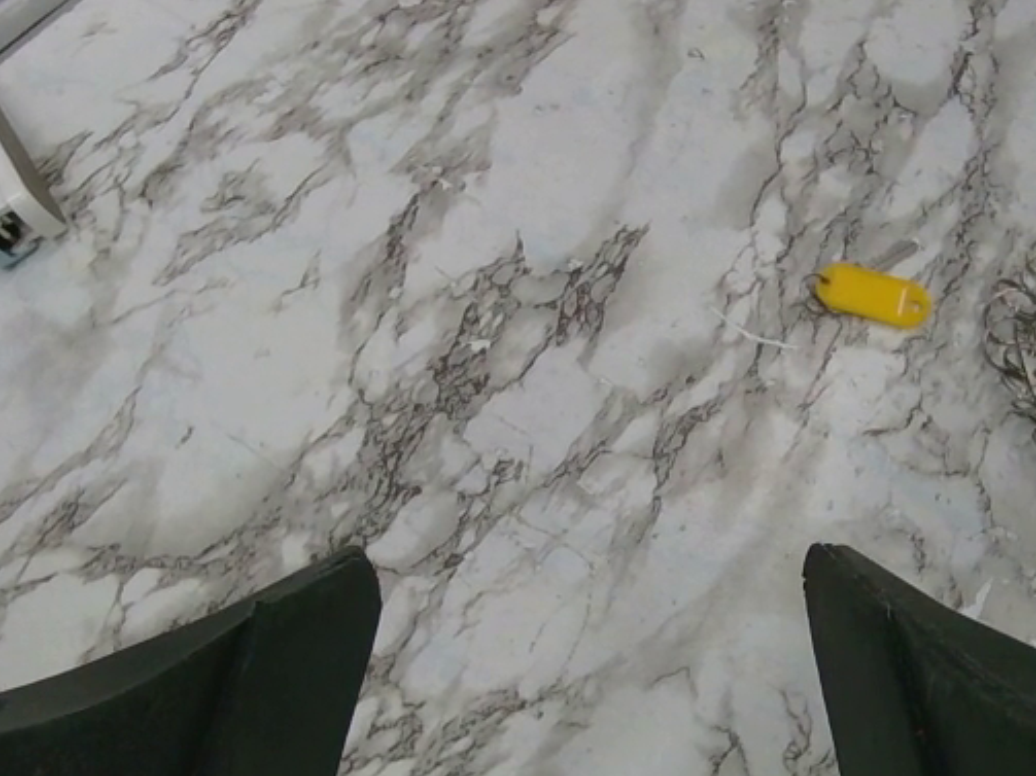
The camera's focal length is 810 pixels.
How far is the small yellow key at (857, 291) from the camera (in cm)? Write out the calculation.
Real size ≈ 4.9 cm
Opposite edges: (815, 281), (930, 308)
Size in pixels = sqrt((930 - 815)^2 + (308 - 281)^2) = 118 px
Depth = focal length * real size / size in pixels = 810 * 4.9 / 118 = 33.6 cm
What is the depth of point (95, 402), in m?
0.340
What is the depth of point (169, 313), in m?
0.354
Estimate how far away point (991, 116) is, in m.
0.376
